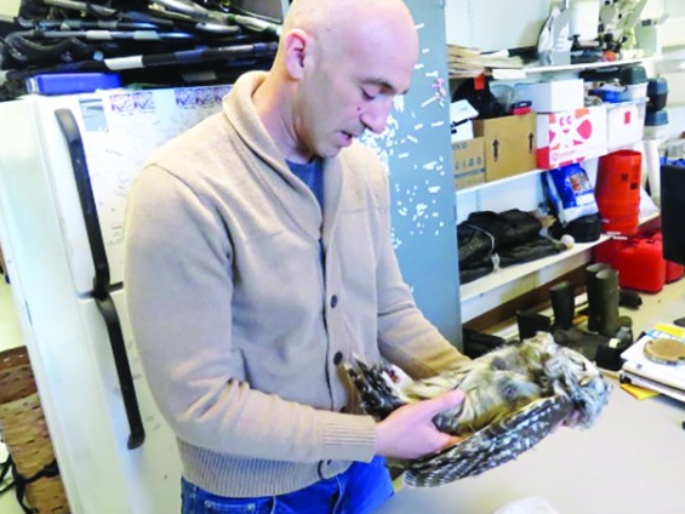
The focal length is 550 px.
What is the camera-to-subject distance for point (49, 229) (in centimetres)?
141

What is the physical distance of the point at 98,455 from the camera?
1.62m

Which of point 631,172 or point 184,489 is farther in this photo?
point 631,172

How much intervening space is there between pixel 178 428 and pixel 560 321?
177cm

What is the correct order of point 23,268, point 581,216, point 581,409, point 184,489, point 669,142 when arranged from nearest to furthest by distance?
point 581,409, point 184,489, point 23,268, point 581,216, point 669,142

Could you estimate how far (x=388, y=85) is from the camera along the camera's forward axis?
816 millimetres

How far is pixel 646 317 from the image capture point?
9.28ft

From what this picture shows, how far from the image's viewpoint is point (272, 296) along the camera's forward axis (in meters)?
0.86

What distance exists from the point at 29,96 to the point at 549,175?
2.78 m

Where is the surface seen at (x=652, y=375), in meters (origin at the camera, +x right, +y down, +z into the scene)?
(0.77, 0.29, 1.32)

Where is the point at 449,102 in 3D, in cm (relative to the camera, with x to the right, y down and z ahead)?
(41, -59, 204)

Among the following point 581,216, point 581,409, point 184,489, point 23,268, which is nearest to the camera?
point 581,409

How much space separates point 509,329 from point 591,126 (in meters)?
1.27

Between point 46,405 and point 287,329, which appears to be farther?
point 46,405

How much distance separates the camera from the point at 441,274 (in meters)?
2.16

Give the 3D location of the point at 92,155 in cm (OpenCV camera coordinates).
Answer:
(-57, -23, 129)

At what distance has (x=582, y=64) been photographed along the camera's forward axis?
291 centimetres

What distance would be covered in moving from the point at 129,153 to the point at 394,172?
3.02ft

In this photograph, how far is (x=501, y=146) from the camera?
2.58 meters

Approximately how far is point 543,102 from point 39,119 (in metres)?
2.36

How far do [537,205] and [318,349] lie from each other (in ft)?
9.21

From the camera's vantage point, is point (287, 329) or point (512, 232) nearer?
point (287, 329)

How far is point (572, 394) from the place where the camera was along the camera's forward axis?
84 centimetres
